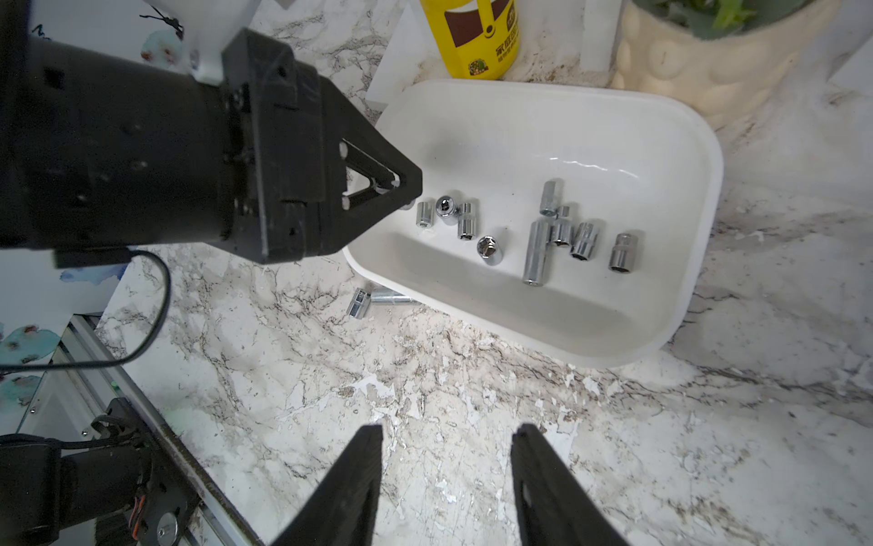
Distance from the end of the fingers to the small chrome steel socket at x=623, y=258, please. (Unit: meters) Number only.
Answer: 0.193
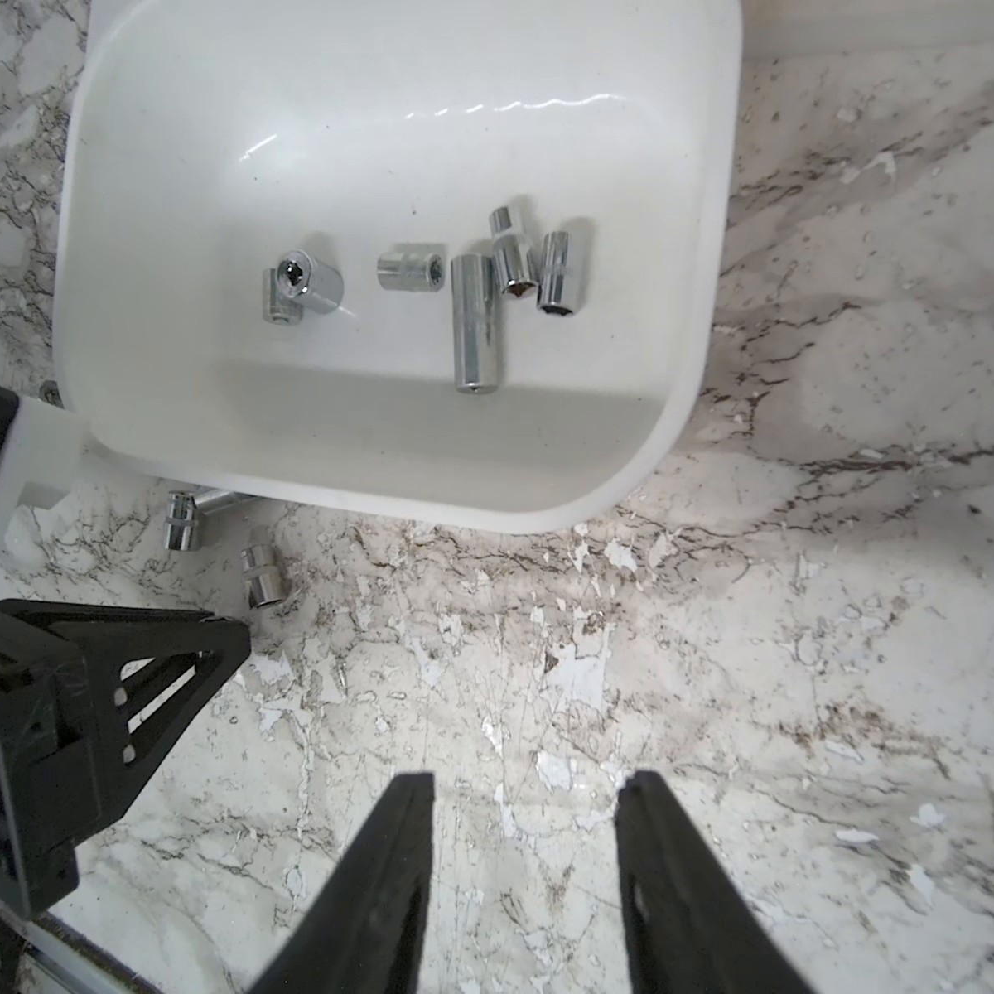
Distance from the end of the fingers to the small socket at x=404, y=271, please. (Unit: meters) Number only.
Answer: 0.192
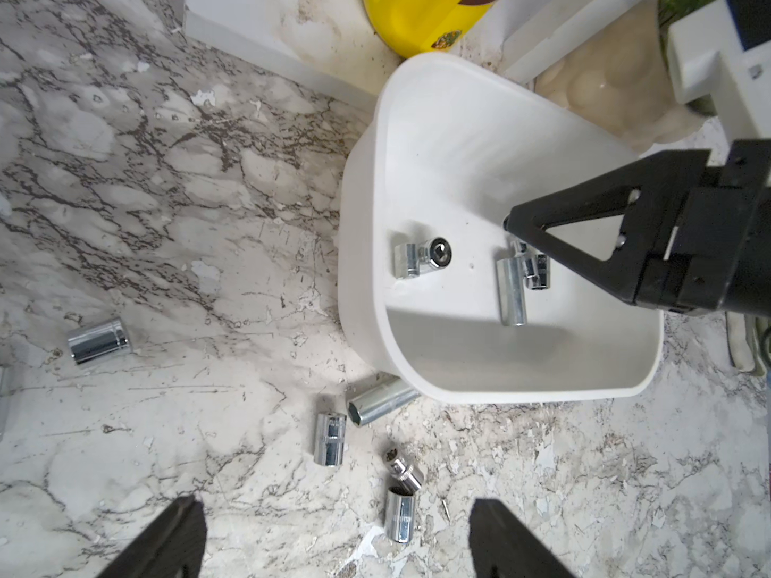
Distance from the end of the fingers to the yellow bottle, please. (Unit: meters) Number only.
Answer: 0.233
